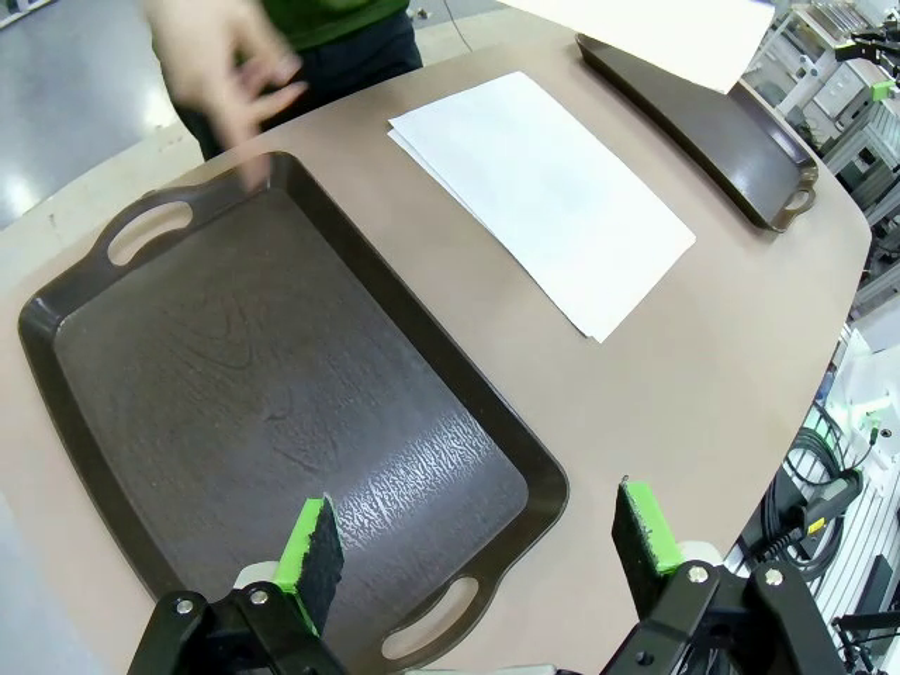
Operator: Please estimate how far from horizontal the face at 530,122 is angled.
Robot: 0 degrees
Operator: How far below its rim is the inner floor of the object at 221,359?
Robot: 1.9 centimeters
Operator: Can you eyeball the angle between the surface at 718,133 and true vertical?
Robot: 90 degrees
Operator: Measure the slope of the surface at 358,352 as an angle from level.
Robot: 1 degree
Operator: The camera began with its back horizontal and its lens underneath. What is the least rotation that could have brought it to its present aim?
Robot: 26 degrees
